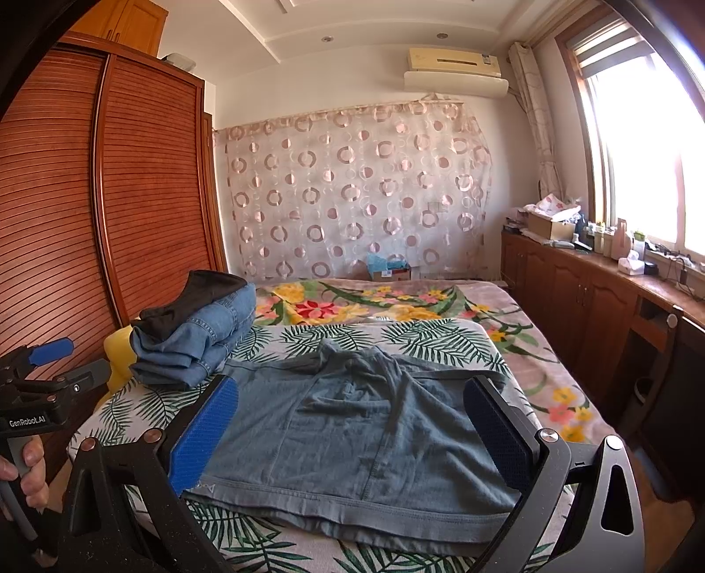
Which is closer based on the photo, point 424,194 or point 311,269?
point 424,194

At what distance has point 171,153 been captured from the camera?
36.81 inches

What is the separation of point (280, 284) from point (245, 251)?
944 mm

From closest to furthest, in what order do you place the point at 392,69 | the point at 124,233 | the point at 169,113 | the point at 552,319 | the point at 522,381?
the point at 522,381
the point at 124,233
the point at 169,113
the point at 552,319
the point at 392,69

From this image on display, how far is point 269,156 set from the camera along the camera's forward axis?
1.957 metres

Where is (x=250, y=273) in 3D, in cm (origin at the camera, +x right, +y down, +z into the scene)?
(-89.5, -25.0, 231.7)

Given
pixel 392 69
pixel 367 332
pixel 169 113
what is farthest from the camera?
pixel 392 69

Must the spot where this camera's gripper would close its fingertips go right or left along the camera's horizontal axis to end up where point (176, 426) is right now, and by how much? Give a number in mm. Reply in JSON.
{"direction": "left", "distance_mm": 58}

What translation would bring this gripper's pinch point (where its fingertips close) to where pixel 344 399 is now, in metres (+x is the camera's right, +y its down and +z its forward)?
(-0.008, 0.087, 0.200)

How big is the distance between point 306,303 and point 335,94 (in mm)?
1732

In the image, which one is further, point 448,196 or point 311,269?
point 311,269

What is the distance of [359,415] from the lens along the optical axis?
30.0 centimetres

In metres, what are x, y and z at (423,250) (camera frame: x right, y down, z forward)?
(0.581, -0.402, 2.078)

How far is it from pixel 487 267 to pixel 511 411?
226.7cm

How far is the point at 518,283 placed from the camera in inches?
68.26

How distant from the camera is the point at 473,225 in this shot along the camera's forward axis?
1.945 metres

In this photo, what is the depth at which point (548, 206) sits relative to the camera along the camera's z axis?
144.0 centimetres

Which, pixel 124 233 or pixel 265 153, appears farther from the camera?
pixel 265 153

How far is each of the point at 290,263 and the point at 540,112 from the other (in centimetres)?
241.6

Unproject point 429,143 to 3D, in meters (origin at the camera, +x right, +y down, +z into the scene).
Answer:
(0.617, -1.224, 1.792)

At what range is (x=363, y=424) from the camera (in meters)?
0.285

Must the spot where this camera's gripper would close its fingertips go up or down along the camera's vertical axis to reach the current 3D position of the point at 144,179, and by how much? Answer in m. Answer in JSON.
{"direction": "up", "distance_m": 0.541}

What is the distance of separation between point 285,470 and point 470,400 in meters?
0.216

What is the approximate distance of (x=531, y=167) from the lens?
5.659 ft

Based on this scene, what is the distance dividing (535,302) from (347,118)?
192.8 centimetres

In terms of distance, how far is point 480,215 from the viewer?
1.910 meters

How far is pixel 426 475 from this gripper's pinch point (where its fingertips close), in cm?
16.3
